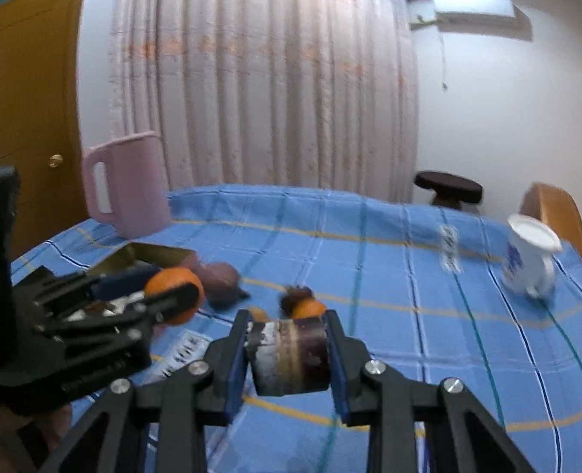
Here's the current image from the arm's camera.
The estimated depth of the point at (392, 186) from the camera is 228.6 centimetres.
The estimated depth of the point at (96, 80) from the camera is 73.9 centimetres.
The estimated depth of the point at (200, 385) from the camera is 6.6 centimetres.
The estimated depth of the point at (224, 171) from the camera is 128.7 centimetres.
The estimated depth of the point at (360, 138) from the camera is 184.6 centimetres.
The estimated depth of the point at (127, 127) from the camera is 86.6 centimetres.
